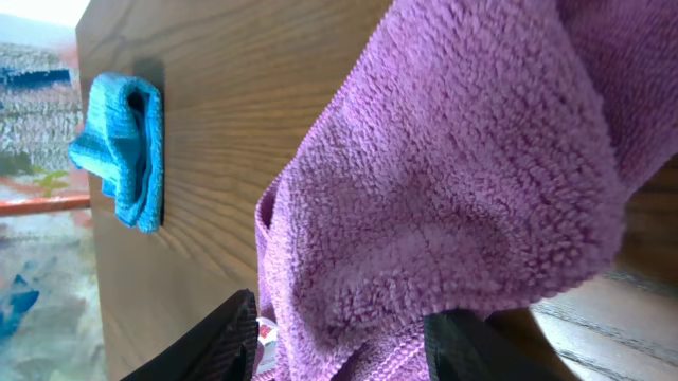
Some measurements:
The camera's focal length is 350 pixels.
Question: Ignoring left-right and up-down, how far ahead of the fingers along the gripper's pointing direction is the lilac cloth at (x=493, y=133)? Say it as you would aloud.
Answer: two centimetres

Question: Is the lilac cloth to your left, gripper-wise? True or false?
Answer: false

